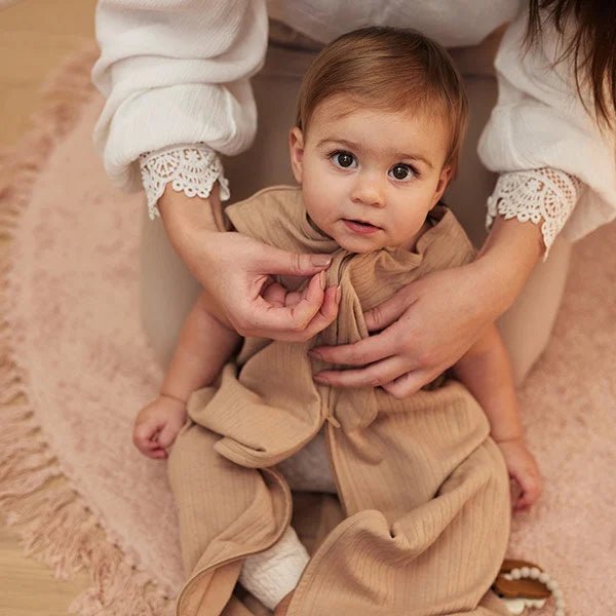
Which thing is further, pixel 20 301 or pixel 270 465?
pixel 20 301

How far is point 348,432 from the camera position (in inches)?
38.4

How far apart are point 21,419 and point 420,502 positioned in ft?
1.57

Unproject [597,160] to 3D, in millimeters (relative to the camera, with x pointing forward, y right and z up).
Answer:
(1007, 299, 152)

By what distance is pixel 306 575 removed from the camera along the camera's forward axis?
3.01 ft

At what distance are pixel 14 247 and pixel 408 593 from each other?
0.71 m

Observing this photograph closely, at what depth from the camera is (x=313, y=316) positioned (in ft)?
2.88

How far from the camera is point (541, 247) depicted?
3.33ft

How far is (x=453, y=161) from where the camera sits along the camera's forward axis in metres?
0.90

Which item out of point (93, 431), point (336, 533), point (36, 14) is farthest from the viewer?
point (36, 14)

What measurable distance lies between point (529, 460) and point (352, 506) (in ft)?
0.76

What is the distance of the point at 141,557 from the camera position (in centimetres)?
102

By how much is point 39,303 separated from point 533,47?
0.68 metres

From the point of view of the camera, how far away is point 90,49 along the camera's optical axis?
1.55 metres

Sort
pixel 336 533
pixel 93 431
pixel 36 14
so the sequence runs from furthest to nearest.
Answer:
pixel 36 14 > pixel 93 431 > pixel 336 533

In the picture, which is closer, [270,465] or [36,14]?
[270,465]

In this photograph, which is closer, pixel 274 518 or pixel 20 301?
pixel 274 518

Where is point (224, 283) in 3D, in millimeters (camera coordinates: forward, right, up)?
(909, -78, 23)

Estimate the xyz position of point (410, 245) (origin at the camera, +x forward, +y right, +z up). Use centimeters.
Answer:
(95, 10, 6)

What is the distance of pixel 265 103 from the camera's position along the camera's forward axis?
1.16 metres

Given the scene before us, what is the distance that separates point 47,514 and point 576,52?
2.39 ft

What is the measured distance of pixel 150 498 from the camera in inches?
42.0

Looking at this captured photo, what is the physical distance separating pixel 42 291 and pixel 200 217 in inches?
15.0
